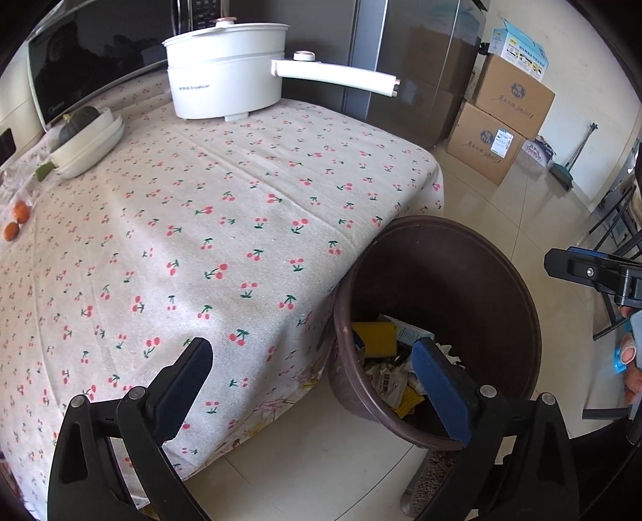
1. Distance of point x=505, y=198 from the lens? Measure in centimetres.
90.1 centimetres
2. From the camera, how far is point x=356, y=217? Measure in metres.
0.216 metres
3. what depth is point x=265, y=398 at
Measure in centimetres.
23.1 centimetres
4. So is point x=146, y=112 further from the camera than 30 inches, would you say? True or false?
False
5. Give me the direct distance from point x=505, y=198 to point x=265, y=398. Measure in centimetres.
129.5 centimetres
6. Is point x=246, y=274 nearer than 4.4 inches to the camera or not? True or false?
False
